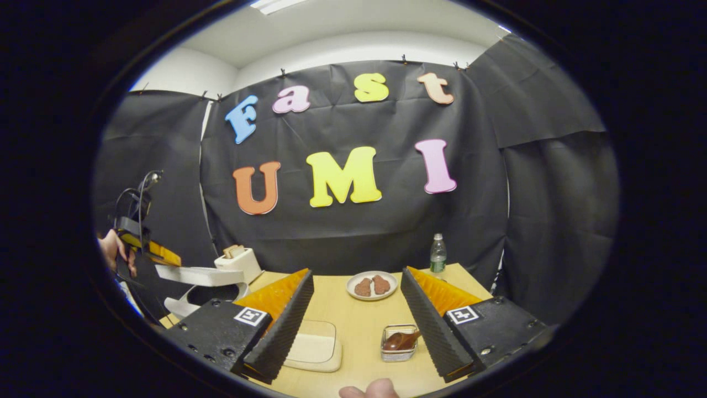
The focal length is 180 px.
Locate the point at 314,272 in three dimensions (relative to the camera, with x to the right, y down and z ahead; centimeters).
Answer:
(-22.2, 42.8, 88.7)

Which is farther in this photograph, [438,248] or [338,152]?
[338,152]

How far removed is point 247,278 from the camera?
2.176ft

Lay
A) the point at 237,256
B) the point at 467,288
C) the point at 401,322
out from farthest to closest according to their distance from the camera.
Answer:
the point at 237,256 > the point at 467,288 > the point at 401,322

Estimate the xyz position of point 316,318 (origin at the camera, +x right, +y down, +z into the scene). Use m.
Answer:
(-0.126, 0.430, 0.463)

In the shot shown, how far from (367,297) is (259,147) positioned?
1.006 m

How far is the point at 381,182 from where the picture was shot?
0.871m

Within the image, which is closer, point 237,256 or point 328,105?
point 237,256

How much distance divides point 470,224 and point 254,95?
161.8 centimetres

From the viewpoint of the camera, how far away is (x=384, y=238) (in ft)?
2.812

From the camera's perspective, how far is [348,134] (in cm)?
88.3

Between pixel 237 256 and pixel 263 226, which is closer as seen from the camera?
pixel 237 256

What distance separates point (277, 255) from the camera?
2.941 ft

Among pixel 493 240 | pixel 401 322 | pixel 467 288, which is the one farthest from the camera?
pixel 493 240

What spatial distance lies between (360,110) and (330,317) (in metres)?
1.084

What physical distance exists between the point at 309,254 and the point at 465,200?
0.897 m

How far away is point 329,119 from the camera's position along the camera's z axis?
87.6cm

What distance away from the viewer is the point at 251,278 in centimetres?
69.0

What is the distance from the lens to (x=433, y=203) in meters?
0.837

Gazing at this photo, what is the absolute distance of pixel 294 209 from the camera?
0.898 metres

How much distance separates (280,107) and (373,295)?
1.198 m

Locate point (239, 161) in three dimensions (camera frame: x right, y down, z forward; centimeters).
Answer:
(-67.7, -27.6, 86.7)

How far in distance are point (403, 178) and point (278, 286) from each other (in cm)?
83.3
